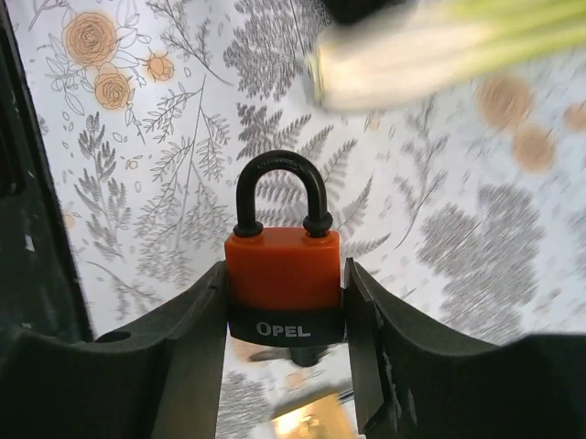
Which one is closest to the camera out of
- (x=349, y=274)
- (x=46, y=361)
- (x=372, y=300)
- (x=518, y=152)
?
(x=46, y=361)

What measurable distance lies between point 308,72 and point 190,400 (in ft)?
0.769

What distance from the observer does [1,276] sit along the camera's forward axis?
0.273 metres

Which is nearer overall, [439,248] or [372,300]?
[372,300]

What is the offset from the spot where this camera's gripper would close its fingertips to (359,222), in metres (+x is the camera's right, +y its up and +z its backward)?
(0.049, 0.020, -0.112)

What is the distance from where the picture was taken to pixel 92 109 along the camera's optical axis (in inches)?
10.41

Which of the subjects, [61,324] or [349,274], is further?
[61,324]

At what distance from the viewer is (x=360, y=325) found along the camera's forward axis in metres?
0.105

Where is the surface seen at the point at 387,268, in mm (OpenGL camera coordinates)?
(69, -33, -262)

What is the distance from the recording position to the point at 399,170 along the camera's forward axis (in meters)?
0.259

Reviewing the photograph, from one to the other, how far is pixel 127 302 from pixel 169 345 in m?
0.228

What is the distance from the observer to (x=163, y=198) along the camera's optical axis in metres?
0.265

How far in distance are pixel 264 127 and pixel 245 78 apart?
38 mm

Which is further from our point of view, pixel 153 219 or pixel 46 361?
pixel 153 219

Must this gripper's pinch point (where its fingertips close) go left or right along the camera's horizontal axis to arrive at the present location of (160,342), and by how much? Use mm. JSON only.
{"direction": "left", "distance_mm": 24}

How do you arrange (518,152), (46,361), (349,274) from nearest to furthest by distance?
(46,361) → (349,274) → (518,152)

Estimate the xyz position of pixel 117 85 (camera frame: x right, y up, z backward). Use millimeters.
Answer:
(-130, 102, -263)

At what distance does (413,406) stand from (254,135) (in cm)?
22.7

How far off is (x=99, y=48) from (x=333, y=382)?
303mm

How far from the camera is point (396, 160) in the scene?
0.259 m

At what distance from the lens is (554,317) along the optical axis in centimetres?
26.0

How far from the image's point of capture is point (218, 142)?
26.2cm

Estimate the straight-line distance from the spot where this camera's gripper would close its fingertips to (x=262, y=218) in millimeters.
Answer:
119

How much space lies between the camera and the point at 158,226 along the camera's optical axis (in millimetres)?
266

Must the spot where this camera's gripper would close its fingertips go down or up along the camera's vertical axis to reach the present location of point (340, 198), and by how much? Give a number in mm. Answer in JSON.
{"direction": "up", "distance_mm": 38}

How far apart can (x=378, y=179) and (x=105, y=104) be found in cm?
20.8

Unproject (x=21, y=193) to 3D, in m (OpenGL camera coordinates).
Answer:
(-0.208, 0.023, -0.272)
